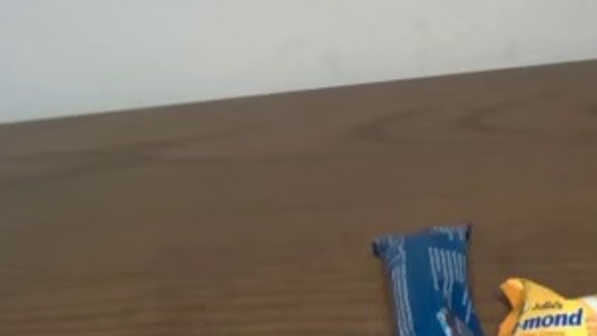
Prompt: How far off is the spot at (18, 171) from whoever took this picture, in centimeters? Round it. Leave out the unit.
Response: 58

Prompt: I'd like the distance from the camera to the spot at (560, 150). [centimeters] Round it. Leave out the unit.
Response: 44

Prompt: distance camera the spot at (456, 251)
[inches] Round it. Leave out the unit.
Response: 13

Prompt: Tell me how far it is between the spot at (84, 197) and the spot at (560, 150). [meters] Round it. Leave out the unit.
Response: 0.36

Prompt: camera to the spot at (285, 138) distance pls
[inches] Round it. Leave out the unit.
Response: 21

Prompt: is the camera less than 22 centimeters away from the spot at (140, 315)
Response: No

